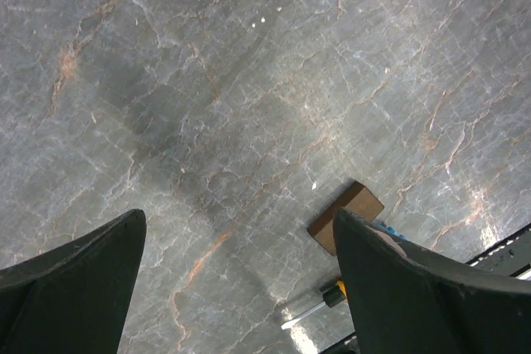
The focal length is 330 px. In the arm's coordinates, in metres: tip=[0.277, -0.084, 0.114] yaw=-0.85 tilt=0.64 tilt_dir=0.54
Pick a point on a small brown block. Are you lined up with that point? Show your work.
Small brown block: at (357, 199)
Where the gripper would land if it went straight down: (220, 165)
Gap right in the image: about 0.110 m
Gap up in the image: about -0.031 m
Image right, in the arm's axes = (cos(yaw), sin(yaw)) = (cos(-0.85), sin(-0.85)) = (0.660, -0.751)
Image up, in the arm's axes = (-sin(yaw), cos(yaw)) = (0.751, 0.660)
Move = gap right * image right + gap up * image up = 0.110 * (0.660, -0.751) + (-0.031) * (0.751, 0.660) = (0.049, -0.103) m
New position = tip + move = (0.277, -0.084) + (0.049, -0.103) = (0.326, -0.187) m
Length of the move = sqrt(0.049^2 + (-0.103)^2) = 0.114 m
Lined up (within 0.02 m)? 0.114 >= 0.02, so no
